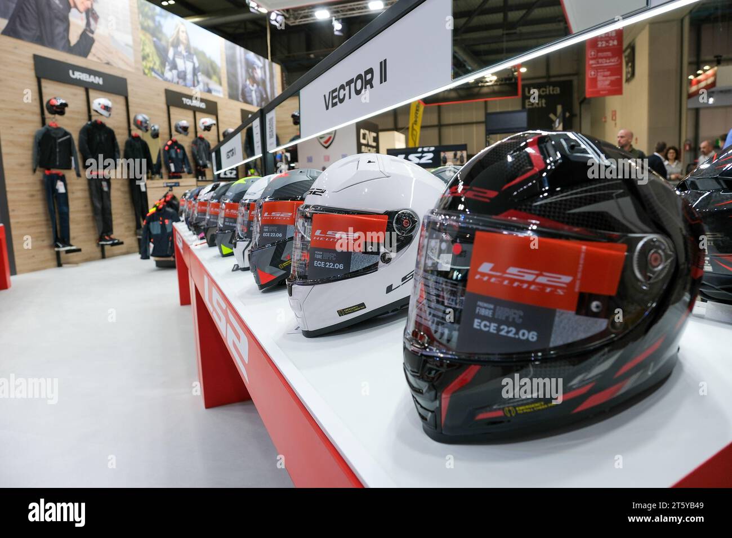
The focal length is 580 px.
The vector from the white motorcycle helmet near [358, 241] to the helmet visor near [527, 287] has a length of 39.4 centimetres.
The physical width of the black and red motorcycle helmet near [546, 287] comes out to 26.8 centimetres.
